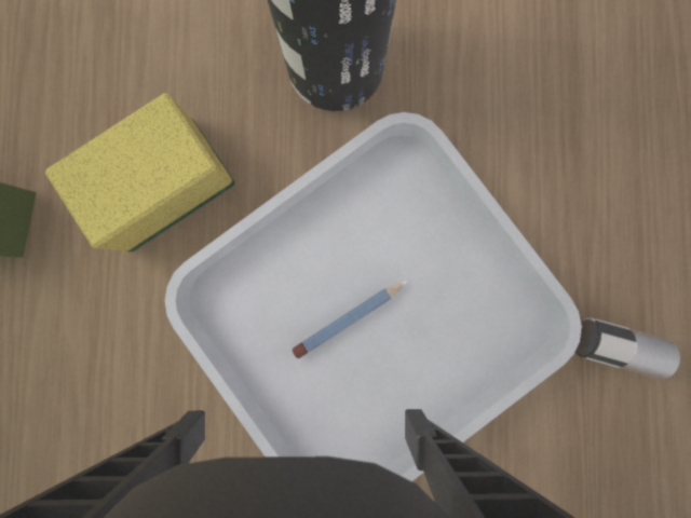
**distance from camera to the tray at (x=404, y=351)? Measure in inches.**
9.9 in

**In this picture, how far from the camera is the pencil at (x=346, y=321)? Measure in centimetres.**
24.6 cm

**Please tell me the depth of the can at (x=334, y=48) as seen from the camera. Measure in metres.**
0.187 m

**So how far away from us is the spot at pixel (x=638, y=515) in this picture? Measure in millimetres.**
250 mm

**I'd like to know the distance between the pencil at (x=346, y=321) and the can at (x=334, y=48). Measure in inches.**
6.1 in

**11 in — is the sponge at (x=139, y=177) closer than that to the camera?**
yes

